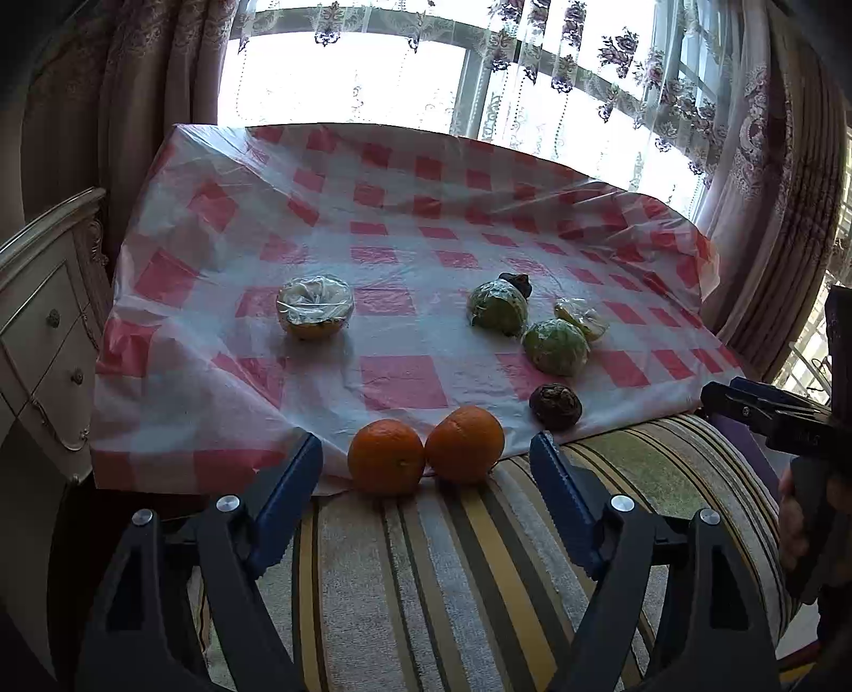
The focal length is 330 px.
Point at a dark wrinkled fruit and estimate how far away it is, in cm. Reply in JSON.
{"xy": [554, 404], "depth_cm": 21.9}
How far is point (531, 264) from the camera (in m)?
0.479
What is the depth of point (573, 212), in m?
0.671
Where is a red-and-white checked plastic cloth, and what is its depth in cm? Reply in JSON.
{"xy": [205, 390], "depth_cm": 16.0}
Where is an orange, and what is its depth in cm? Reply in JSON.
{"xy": [463, 447], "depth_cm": 15.9}
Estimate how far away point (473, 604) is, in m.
0.105
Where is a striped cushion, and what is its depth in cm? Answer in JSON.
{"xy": [448, 587], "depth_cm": 11.4}
